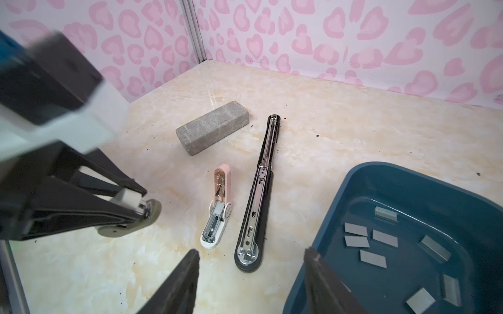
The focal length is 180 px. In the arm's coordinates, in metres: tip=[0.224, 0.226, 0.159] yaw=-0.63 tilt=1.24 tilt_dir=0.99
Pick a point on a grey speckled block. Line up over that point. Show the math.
Grey speckled block: at (198, 134)
Spot straight below the gripper: (266, 302)
Offset right in the image ≈ -0.122 m
Offset up in the image ≈ 0.259 m
Image right, in the arm's axes = (cos(yaw), sin(yaw)) = (cos(-0.63), sin(-0.63)) = (0.808, -0.589)
Image up, in the arm's axes = (-sin(yaw), cos(yaw)) = (0.589, 0.808)
Move = offset right * image right + offset up * image up = -0.122 * (0.808, -0.589) + 0.259 * (0.589, 0.808) = (0.054, 0.281) m
New position = tip + move = (0.224, 0.226) + (0.054, 0.281) = (0.278, 0.507) m
Length of the move = sqrt(0.054^2 + 0.281^2) = 0.286 m
Lined up before moving (within 0.02 m)? 0.286 >= 0.02, so no
